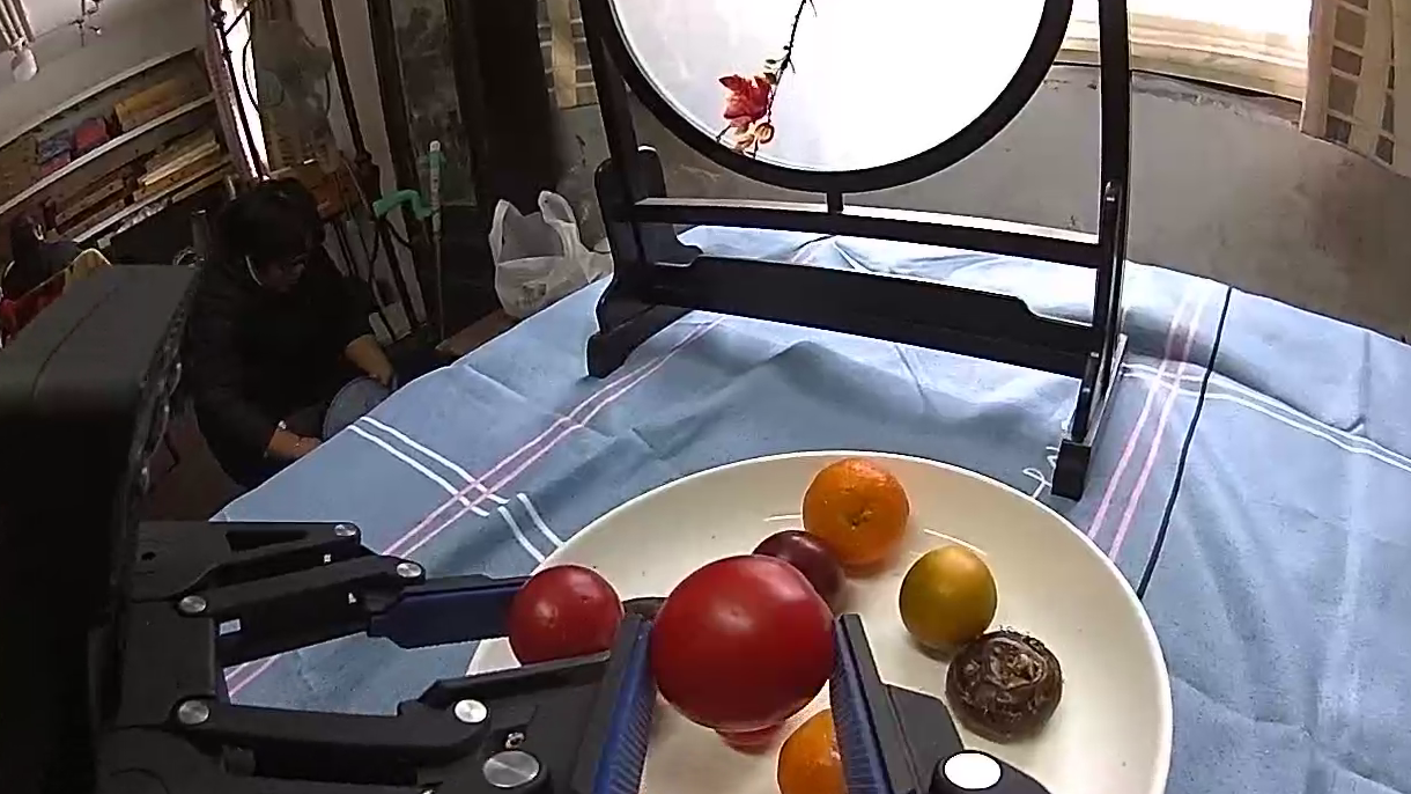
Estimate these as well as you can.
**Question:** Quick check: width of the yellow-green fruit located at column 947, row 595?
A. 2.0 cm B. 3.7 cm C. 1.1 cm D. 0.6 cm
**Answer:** B. 3.7 cm

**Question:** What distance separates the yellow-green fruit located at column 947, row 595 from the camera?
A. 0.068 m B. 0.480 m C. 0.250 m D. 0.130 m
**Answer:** C. 0.250 m

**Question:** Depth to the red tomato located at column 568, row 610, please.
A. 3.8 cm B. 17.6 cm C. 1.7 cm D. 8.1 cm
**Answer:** B. 17.6 cm

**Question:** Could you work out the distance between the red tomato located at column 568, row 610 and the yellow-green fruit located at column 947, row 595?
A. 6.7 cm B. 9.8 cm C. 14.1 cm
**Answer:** C. 14.1 cm

